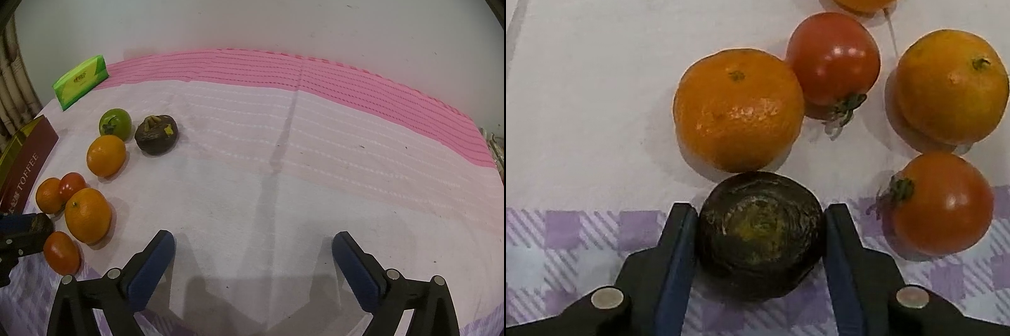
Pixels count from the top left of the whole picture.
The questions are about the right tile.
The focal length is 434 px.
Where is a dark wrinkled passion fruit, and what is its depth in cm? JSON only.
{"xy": [760, 244], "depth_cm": 10.9}
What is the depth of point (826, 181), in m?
0.14
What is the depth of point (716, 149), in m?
0.12
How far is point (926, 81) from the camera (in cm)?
13.1
